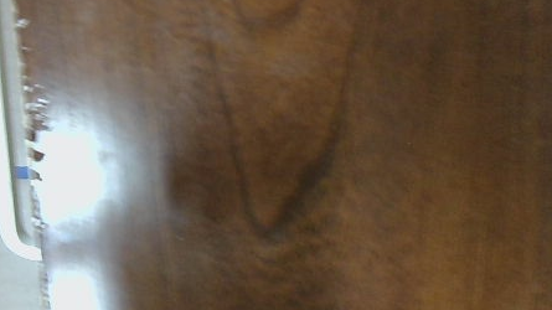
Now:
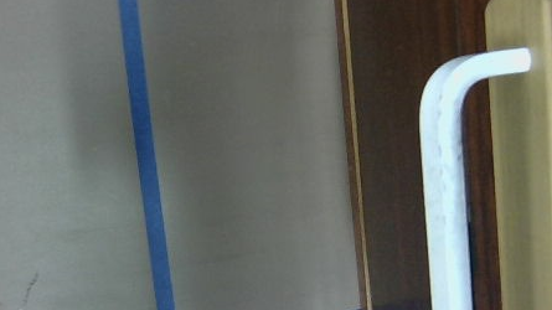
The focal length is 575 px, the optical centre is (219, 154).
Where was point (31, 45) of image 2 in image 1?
out of view
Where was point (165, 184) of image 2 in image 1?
out of view
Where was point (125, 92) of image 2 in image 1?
out of view
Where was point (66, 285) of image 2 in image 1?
out of view
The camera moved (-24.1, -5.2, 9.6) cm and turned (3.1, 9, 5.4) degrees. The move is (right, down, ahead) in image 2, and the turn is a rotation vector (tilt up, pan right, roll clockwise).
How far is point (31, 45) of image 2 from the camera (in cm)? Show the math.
Same point in image 1: out of view, so can't triangulate
Depth by eye ≈ 30.3 cm
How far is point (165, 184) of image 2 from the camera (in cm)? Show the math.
Same point in image 1: out of view, so can't triangulate
Depth by eye ≈ 32.2 cm
